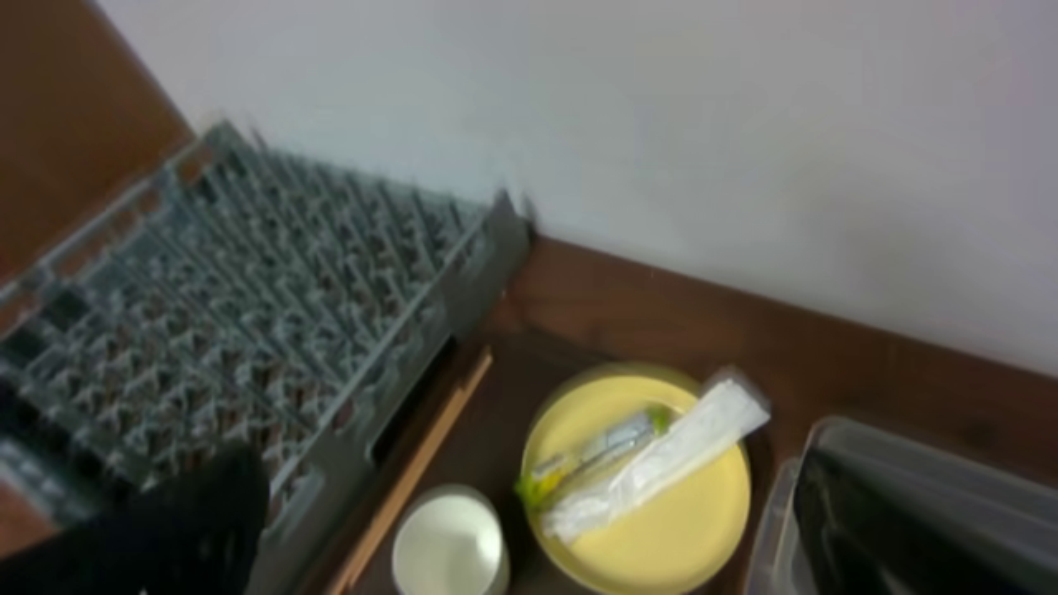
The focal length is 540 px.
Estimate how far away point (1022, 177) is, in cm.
34.7
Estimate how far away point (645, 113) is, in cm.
45.3
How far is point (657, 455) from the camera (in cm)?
44.0
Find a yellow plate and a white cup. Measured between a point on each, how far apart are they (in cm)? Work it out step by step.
Yellow plate: at (658, 552), depth ≈ 41.8 cm
White cup: at (450, 551), depth ≈ 41.4 cm
Gap across the image ≈ 16.3 cm
Depth gap = 41.8 - 41.4 = 0.4 cm
Total distance = √(gap across the image² + depth gap²) = √(16.3² + 0.4²) = 16.3 cm
